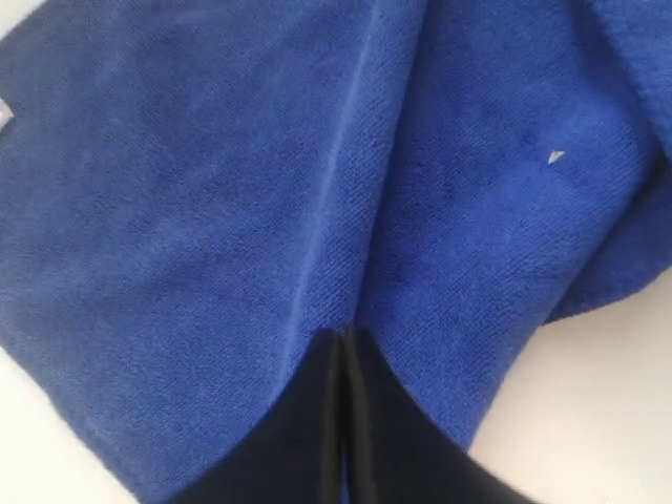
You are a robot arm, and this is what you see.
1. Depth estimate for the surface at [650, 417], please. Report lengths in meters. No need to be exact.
0.19 meters.
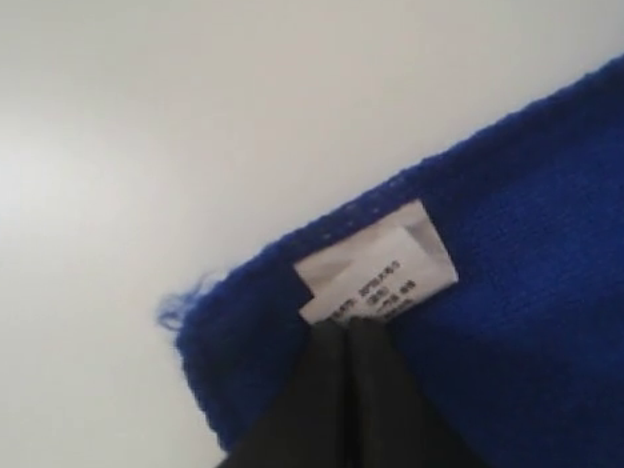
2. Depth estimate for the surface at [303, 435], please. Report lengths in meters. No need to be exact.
0.08 meters.
